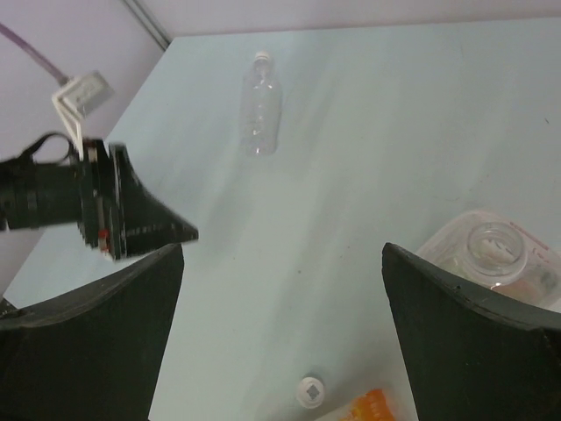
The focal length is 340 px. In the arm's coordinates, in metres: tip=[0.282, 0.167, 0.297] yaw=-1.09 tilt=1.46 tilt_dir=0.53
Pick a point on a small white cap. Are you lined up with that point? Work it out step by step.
Small white cap: pixel (310, 394)
Where the gripper would land, going straight down: (384, 353)
Gap right in the picture ≈ -0.087 m
Gap up in the picture ≈ -0.036 m
Picture right, in the arm's axes = (cos(yaw), sin(yaw)) = (cos(-1.09), sin(-1.09)) = (0.462, -0.887)
Picture up, in the arm's axes = (-sin(yaw), cos(yaw)) = (0.887, 0.462)
Move = gap right · picture right + gap up · picture up = -0.087 · (0.462, -0.887) + (-0.036) · (0.887, 0.462) = (-0.072, 0.061) m
Target = tip + move = (0.282, 0.167) + (-0.072, 0.061) = (0.210, 0.228) m
Length of the move = √((-0.072)² + 0.061²) = 0.094 m
Lined up (within 0.02 m)? 0.094 ≥ 0.02, so no
